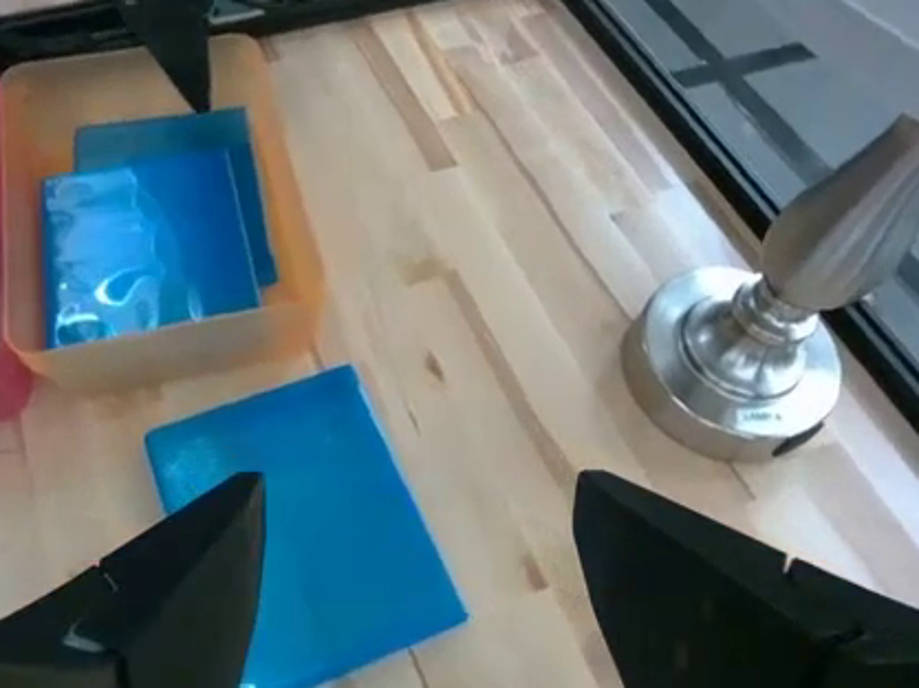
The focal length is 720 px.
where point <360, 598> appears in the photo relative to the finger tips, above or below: below
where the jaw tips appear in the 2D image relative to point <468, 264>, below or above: below
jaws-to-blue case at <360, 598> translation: 15 millimetres to the left, then 189 millimetres down, then 231 millimetres forward
